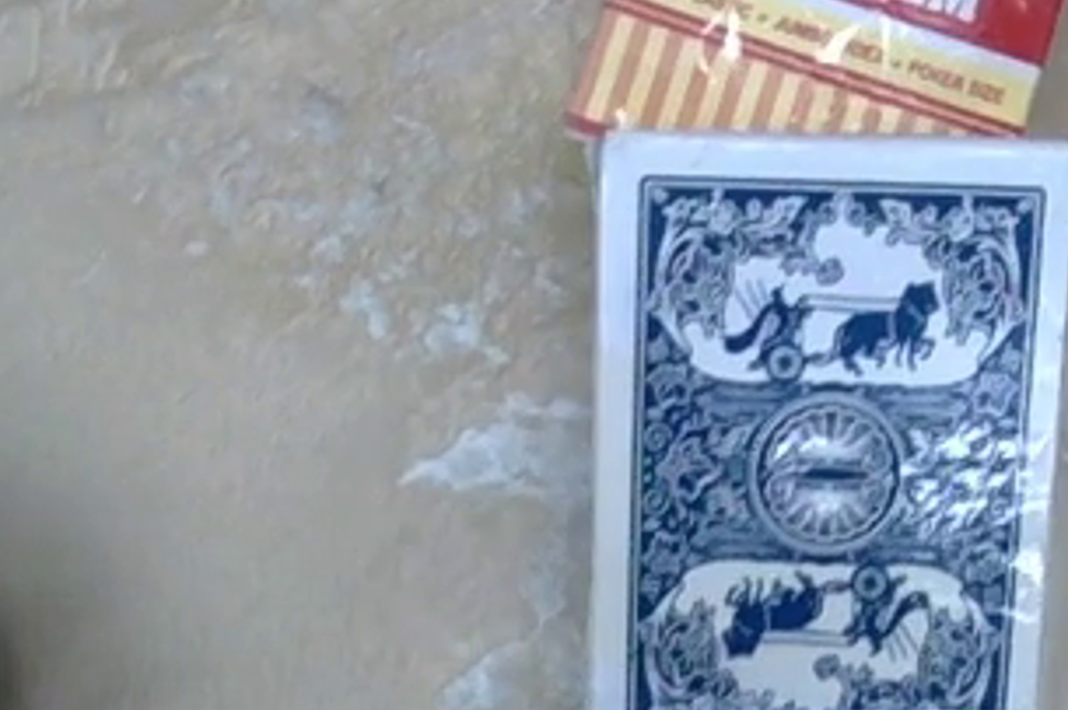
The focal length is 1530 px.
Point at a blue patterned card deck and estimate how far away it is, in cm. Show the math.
Location: (831, 267)
Edge pixels: (599, 446), (1050, 462)
Apparent size = sqrt((1050 - 599)^2 + (462 - 446)^2) = 451 px
Physical size: about 6.3 cm
Depth = focal length * physical size / apparent size = 1530 * 6.3 / 451 = 21.4 cm
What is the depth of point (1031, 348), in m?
0.21
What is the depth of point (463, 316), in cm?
24.1
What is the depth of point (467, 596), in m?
0.24
